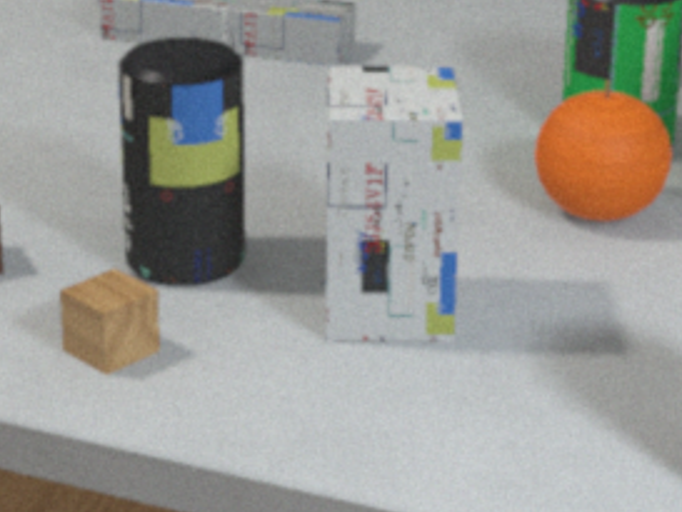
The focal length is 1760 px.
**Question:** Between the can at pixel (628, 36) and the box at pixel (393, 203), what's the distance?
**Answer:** Around 28cm

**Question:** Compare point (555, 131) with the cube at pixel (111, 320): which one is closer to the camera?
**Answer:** The cube at pixel (111, 320)

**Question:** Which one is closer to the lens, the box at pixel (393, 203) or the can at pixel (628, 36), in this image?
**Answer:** The box

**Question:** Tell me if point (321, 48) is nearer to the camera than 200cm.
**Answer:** Yes

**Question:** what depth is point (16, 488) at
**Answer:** Around 242cm

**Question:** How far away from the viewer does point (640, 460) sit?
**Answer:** Around 80cm

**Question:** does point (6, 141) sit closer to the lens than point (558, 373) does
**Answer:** No

